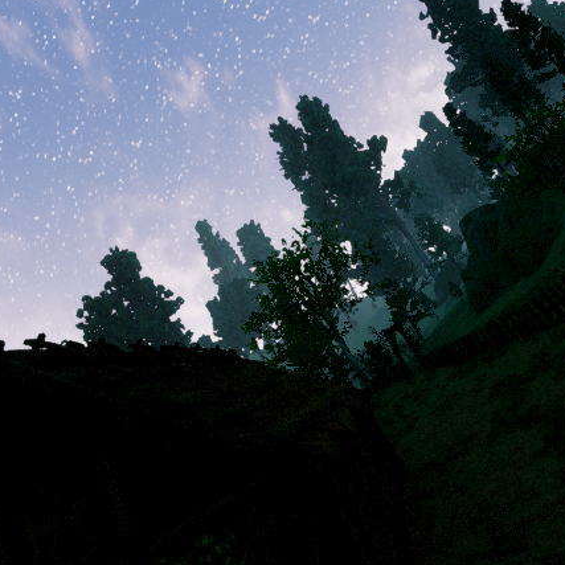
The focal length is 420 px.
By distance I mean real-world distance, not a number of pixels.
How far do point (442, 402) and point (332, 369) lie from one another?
44.3 meters

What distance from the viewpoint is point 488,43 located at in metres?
69.8

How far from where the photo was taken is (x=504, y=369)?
56.0ft

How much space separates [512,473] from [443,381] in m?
12.5

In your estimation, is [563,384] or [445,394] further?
[445,394]

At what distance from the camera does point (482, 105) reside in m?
71.1

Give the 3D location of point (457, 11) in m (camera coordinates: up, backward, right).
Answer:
(47.94, -67.99, 31.09)

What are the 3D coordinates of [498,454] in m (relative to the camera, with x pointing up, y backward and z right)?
(-5.18, -12.59, 6.63)

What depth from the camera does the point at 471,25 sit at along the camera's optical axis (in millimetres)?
67208

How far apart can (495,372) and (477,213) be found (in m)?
49.9

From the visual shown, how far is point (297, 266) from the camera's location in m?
36.4

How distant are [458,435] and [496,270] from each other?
33557 mm

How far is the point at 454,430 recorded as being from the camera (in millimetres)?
17395

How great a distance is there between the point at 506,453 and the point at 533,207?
45.6 meters

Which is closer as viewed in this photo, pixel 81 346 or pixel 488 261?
pixel 81 346

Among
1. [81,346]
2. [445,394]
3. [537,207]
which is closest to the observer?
[81,346]

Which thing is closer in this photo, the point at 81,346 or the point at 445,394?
the point at 81,346

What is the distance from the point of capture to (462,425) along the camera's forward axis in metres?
17.2

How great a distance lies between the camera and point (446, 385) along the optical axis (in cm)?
2149

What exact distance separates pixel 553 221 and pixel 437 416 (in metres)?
34.2

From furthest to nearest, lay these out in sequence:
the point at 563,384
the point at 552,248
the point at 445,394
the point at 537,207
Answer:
the point at 537,207 → the point at 552,248 → the point at 445,394 → the point at 563,384

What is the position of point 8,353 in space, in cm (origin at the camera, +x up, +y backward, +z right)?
(-124, -850, -489)

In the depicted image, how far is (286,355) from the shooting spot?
6037 centimetres
